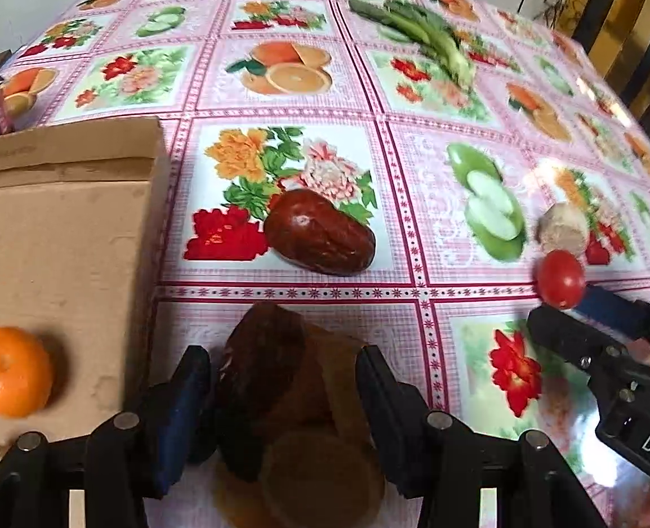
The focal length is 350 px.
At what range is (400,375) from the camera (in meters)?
0.14

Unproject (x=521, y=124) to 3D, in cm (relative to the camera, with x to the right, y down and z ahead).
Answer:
(17.6, -12.0, 25.1)

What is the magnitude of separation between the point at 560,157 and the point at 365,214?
0.21 metres

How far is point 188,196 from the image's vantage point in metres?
0.16

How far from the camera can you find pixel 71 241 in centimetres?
13.5

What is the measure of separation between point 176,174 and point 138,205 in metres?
0.03

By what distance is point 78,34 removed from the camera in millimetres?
247

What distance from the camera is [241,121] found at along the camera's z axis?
195 millimetres

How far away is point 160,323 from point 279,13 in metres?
0.33

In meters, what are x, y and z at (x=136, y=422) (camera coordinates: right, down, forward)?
(-0.045, 0.039, 0.070)

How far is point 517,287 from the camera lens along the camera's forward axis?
0.552 ft

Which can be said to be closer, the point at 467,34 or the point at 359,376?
the point at 359,376

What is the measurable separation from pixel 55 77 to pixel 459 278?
35.6 centimetres

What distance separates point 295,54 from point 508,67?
259 millimetres

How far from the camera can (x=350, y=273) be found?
150 mm

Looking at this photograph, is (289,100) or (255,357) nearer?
(255,357)

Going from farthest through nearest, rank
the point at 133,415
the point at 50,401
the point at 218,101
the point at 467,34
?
1. the point at 467,34
2. the point at 218,101
3. the point at 50,401
4. the point at 133,415

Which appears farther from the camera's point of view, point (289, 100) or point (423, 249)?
point (289, 100)

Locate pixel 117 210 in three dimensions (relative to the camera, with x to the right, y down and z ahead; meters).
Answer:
(-0.102, -0.027, 0.148)

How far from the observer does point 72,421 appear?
0.10 m

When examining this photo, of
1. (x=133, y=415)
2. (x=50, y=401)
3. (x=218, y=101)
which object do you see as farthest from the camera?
(x=218, y=101)

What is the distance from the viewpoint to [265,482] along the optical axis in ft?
0.35

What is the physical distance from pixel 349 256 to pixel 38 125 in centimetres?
24.7
